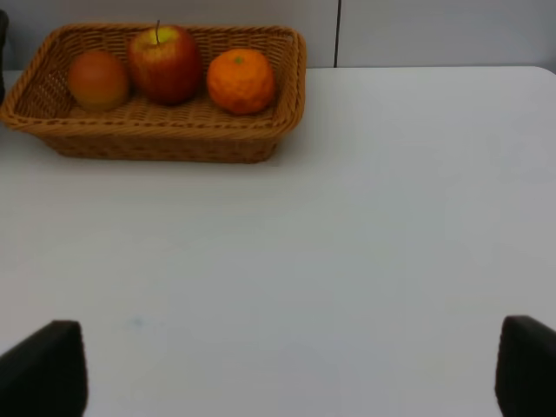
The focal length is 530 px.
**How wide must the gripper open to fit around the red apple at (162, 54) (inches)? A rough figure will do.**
3

